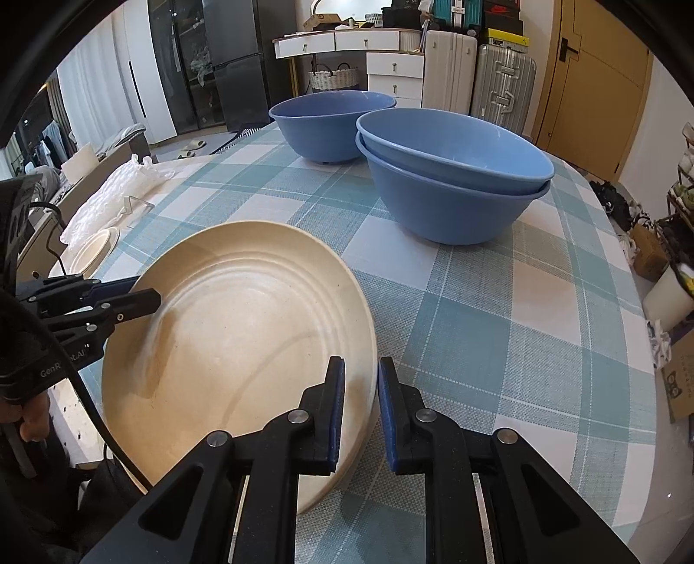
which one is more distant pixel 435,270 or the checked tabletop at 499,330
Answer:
pixel 435,270
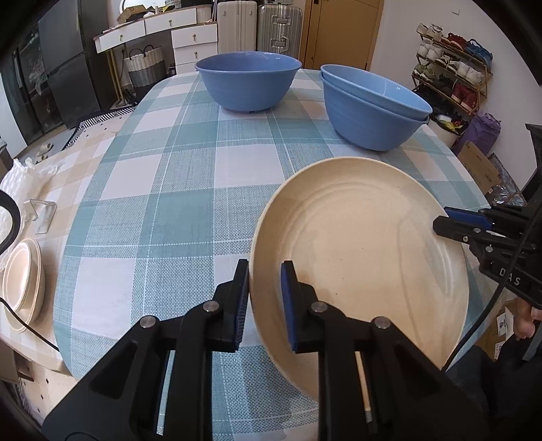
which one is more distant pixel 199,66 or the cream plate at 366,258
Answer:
pixel 199,66
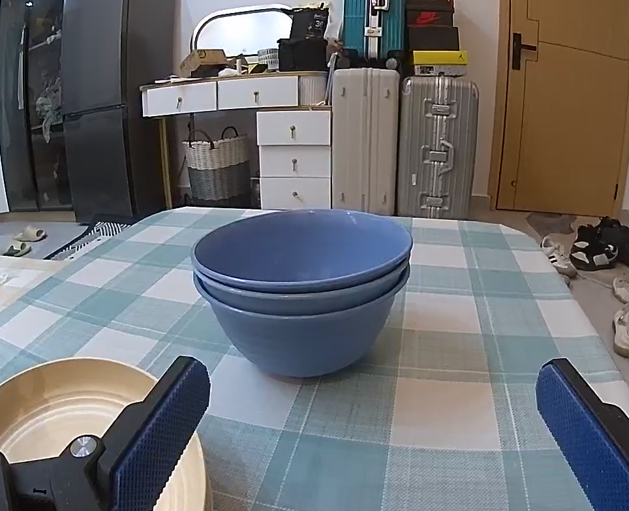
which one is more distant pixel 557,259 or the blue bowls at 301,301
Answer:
pixel 557,259
